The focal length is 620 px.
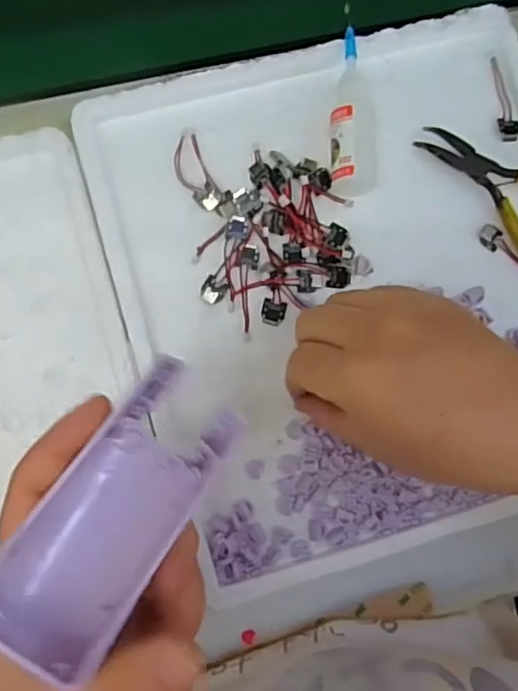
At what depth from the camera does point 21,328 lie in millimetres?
322

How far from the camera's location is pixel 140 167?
0.332 meters

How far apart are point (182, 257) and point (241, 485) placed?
12.5 cm

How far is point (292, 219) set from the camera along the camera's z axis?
0.329 meters

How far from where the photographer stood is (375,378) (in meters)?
0.252

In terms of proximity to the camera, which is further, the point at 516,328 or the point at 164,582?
the point at 516,328

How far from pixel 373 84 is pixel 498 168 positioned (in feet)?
0.270

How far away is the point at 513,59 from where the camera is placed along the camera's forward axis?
35.0 centimetres

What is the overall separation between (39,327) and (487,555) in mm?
276

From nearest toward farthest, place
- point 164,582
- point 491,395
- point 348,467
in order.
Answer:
point 164,582
point 491,395
point 348,467

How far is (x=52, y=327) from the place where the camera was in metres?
0.323

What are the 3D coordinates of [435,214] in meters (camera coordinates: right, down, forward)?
(0.098, -0.072, 0.342)

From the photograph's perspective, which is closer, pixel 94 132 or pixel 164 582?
pixel 164 582

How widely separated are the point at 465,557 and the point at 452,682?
11.1 centimetres

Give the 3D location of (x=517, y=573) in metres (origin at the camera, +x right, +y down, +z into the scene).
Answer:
(0.146, 0.129, 0.347)

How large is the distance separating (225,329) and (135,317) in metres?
0.047

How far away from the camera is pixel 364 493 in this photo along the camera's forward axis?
32.3 centimetres

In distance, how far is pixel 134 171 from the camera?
1.088ft

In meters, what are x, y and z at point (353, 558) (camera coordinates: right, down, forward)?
(0.049, 0.109, 0.317)

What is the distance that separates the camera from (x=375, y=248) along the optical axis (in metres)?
0.340

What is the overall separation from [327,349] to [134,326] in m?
0.109

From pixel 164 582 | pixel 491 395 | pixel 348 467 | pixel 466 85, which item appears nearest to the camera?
pixel 164 582

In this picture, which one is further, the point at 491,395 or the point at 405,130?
the point at 405,130
